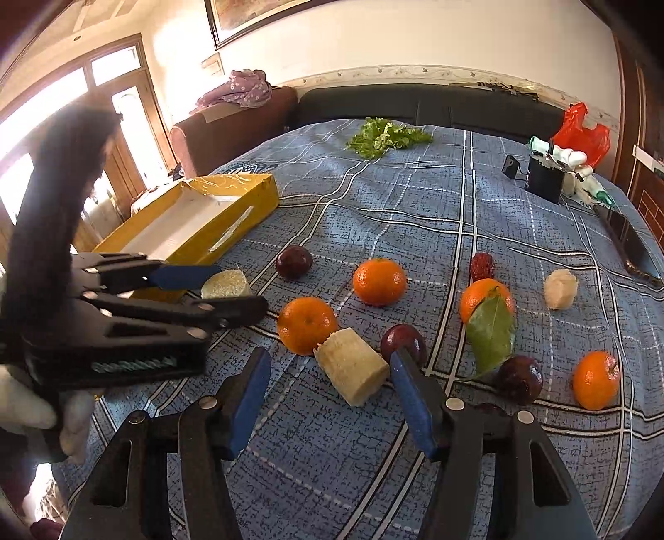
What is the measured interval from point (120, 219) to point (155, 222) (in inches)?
116.49

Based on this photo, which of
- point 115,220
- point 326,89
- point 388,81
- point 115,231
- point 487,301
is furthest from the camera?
point 115,220

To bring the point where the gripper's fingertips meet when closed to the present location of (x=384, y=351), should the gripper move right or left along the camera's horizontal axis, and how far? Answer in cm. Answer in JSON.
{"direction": "right", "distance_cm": 2.9}

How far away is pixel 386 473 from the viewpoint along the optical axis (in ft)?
0.321

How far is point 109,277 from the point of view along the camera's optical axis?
0.114m

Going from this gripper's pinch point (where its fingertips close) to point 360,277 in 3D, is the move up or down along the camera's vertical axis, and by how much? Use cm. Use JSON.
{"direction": "up", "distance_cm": 4.3}

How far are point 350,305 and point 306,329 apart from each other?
48 mm

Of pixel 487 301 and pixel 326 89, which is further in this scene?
pixel 326 89

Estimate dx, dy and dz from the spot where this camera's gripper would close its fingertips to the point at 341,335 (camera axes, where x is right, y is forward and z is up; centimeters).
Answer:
(0.6, 0.2, 1.1)

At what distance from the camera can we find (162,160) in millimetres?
2446

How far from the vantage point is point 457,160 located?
345 mm

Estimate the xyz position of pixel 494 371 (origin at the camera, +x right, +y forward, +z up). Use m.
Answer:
(0.098, 0.121, -0.050)

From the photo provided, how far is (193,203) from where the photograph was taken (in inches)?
14.50

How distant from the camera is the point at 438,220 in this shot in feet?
0.745

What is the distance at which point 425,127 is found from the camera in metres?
0.468

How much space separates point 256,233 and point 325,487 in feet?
0.801

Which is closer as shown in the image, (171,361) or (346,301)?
(171,361)

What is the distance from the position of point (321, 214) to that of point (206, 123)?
4.309ft

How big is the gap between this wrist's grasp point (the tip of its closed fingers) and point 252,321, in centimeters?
5.1

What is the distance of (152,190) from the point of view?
2012 mm

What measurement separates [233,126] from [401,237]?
1.451m

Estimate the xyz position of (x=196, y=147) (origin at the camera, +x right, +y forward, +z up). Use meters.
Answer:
(-0.704, 1.085, 0.749)

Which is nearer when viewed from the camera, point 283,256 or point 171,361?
point 171,361

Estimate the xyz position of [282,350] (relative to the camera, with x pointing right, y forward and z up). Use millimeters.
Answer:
(-29, 160, -41)

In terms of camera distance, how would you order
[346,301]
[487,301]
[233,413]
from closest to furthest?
[233,413], [487,301], [346,301]

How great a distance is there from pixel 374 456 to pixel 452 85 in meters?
1.610

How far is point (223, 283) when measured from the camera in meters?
0.171
